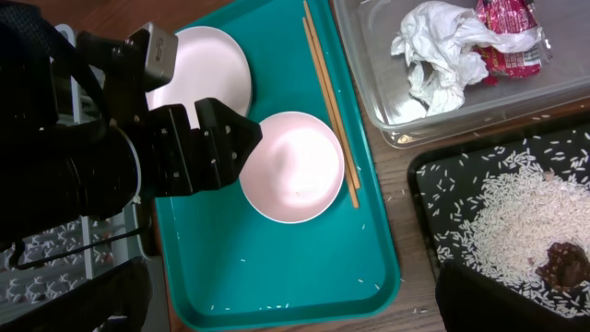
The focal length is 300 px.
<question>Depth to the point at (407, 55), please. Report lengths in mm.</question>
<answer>about 308 mm</answer>
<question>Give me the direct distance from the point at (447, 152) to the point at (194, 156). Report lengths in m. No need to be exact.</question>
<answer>about 0.25 m</answer>
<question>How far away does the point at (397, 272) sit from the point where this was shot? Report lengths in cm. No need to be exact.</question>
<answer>about 31 cm</answer>
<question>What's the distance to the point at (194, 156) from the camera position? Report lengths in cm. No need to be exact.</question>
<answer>about 22 cm</answer>
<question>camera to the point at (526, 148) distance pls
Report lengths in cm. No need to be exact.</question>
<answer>about 29 cm</answer>
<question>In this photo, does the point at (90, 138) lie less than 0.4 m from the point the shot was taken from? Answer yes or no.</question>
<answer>yes</answer>
